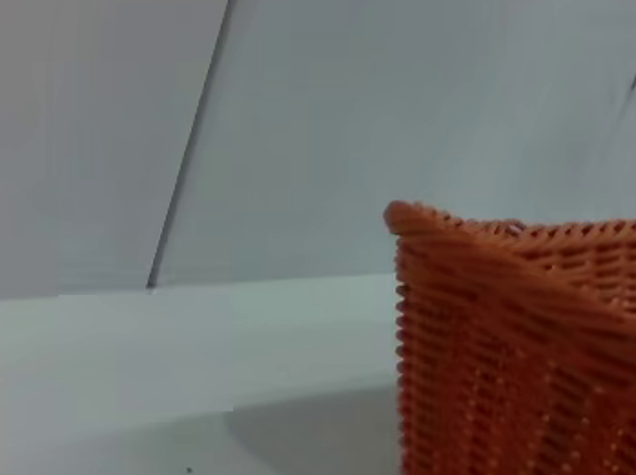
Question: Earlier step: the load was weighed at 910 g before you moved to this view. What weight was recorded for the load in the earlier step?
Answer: The load was recorded at 910 g.

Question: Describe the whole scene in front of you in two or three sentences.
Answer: An orange-red woven basket stands on a plain white surface, partly cut off by the right and bottom edges of the view. Behind it are pale grey panels with a dark, slanted seam between them. A soft shadow falls on the surface to the left of the basket.

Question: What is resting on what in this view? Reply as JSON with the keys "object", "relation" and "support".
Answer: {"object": "woven basket", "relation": "on", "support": "white surface"}

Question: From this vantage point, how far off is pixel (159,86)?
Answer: 47.5cm.

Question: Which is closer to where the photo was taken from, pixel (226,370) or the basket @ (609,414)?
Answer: The basket @ (609,414).

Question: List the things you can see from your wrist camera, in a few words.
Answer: Woven basket, white surface, pale wall panels.

